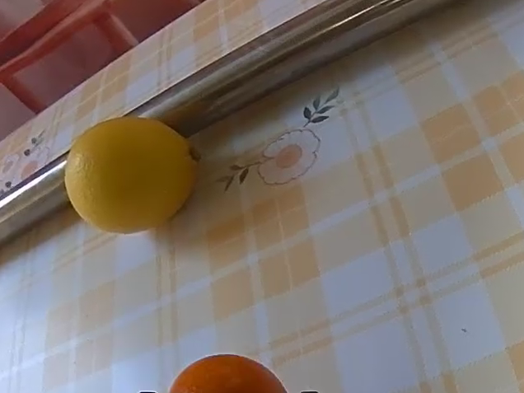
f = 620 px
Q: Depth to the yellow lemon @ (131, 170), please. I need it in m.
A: 0.265 m
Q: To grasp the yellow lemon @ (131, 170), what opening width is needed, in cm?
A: 6.1 cm
